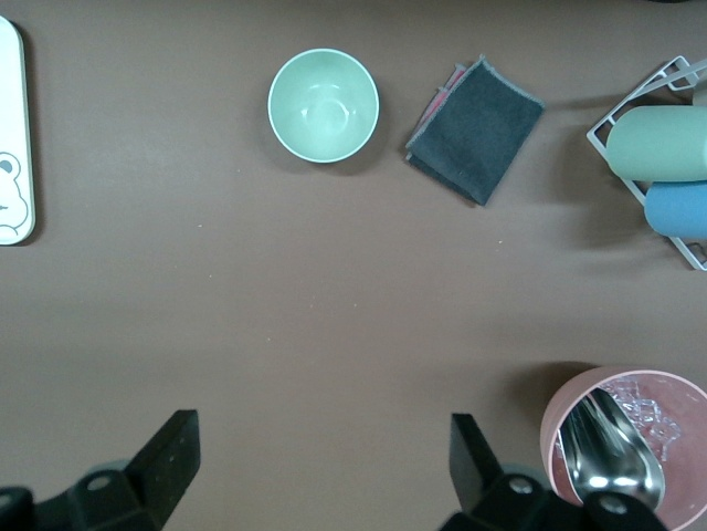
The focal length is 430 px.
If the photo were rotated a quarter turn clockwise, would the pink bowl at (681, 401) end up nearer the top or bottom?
bottom
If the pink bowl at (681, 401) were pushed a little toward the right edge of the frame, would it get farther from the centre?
yes
